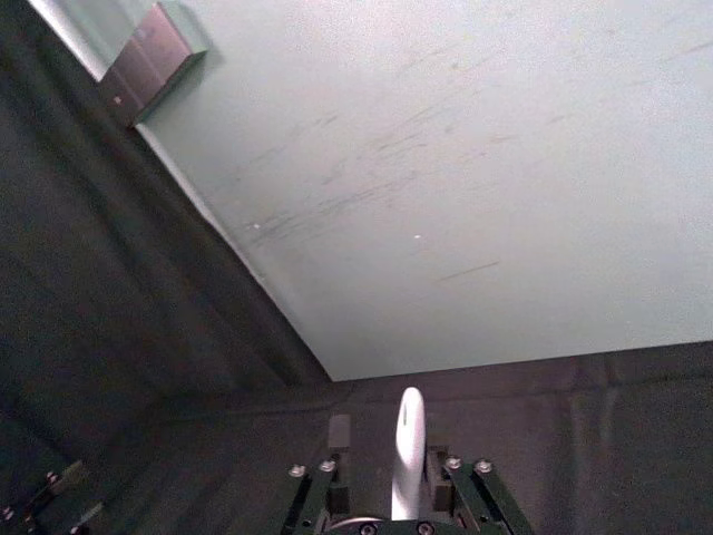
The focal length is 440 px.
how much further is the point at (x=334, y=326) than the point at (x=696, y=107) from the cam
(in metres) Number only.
0.483
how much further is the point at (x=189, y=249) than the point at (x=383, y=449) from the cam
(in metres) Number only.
0.513
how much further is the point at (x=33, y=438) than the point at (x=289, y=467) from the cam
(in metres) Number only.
0.311
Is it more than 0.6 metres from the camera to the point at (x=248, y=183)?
yes
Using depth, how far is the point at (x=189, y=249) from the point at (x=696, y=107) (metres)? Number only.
0.877
